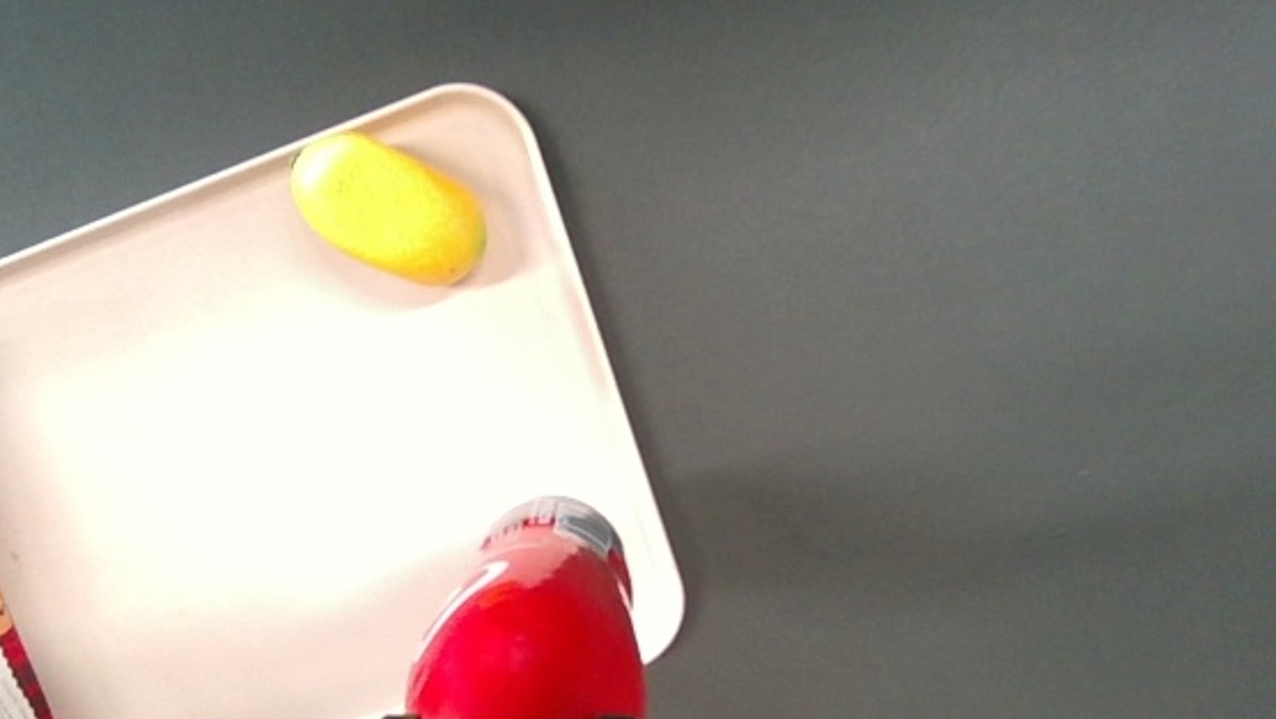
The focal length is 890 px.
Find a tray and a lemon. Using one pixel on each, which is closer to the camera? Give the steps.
Tray: at (237, 449), depth ~ 41.0 cm
Lemon: at (370, 196), depth ~ 34.3 cm
Comparison: 34.3 < 41.0
Closer to the camera: lemon
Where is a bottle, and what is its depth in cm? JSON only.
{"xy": [528, 655], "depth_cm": 15.9}
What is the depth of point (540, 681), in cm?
15.3
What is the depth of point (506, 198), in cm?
38.2
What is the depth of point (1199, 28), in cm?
35.1
